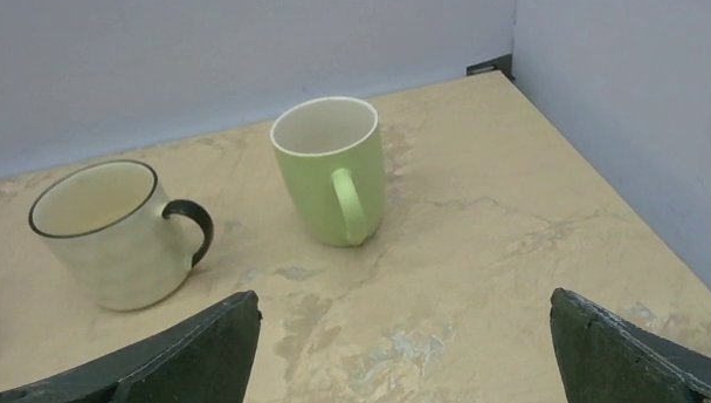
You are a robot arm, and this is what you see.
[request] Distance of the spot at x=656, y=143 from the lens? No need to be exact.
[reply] 402 millimetres
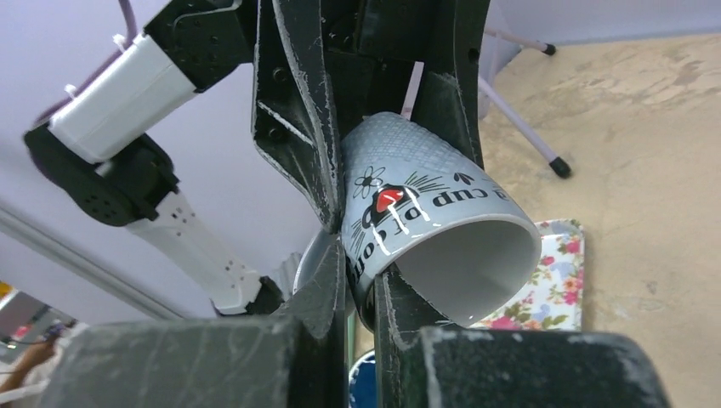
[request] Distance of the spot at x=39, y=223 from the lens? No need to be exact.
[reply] 671 millimetres
